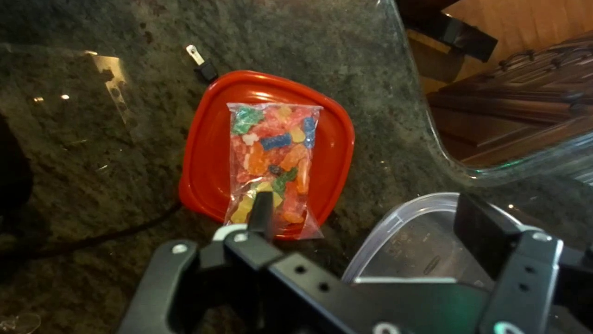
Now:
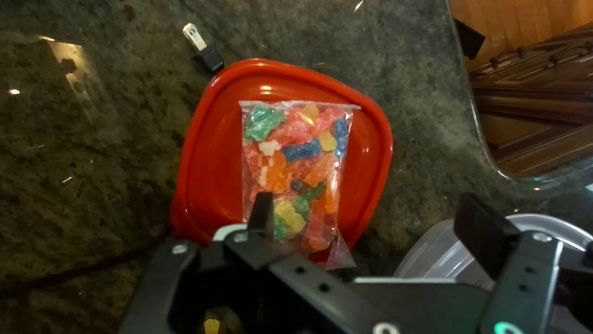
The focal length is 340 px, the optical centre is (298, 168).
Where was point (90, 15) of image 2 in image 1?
[120, 39]
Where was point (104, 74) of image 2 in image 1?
[130, 83]
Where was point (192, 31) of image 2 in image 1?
[193, 50]
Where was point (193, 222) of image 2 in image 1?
[195, 198]
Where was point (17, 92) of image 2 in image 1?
[67, 97]
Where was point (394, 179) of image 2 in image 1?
[358, 167]
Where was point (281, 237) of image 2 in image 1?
hidden
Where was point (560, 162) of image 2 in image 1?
[513, 155]
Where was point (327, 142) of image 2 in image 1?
[296, 135]
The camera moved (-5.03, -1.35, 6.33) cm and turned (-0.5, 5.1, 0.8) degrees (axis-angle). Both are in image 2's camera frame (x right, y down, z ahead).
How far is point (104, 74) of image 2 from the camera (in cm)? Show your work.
Same point in image 1: (130, 83)
Lens distortion: small
With the camera's turn undone = (130, 83) rotated by (0.5, -5.1, -0.8) degrees = (89, 78)
Parallax in x = 89 - 104 = -15 px
Pixels from centre = 89 - 298 = -209 px
Depth = (focal length · move right - pixels from centre · move ahead) / parallax = (340 · (-5.03) - (-209) · 6.33) / (-15) = (-1710.2 - (-1322.97)) / (-15) = -387.23 / (-15) = 25.8 cm
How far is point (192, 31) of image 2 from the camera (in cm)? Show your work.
Same point in image 1: (193, 50)
Lens distortion: small
With the camera's turn undone = (193, 50) rotated by (0.5, -5.1, -0.8) degrees = (157, 44)
Parallax in x = 157 - 192 = -35 px
Pixels from centre = 157 - 298 = -141 px
Depth = (focal length · move right - pixels from centre · move ahead) / parallax = (340 · (-5.03) - (-141) · 6.33) / (-35) = (-1710.2 - (-892.53)) / (-35) = -817.67 / (-35) = 23.4 cm
